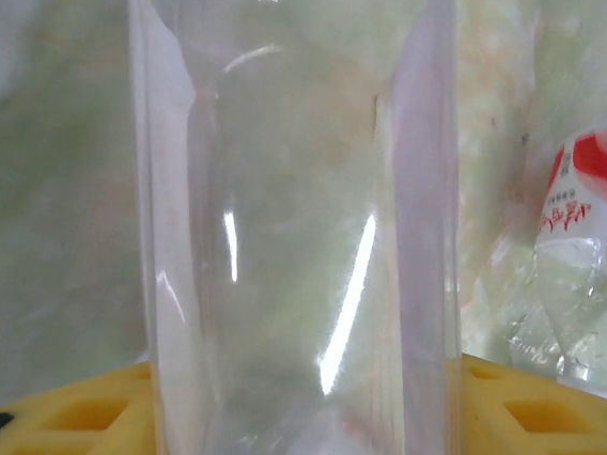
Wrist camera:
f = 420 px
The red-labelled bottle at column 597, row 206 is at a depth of 0.154 metres.
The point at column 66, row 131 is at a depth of 0.223 metres.
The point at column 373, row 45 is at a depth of 0.222 metres.
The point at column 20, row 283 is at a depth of 0.213 metres.
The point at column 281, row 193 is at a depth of 0.212 metres.
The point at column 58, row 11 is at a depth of 0.233 metres.
